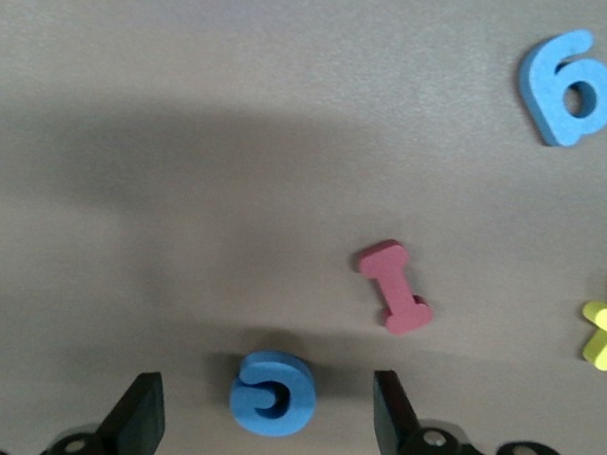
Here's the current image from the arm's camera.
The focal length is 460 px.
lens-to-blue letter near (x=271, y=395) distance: 16.5 centimeters
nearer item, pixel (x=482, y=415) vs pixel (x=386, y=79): Pixel (x=386, y=79)
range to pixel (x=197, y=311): 16.5 centimeters
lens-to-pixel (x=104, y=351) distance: 16.8 centimeters
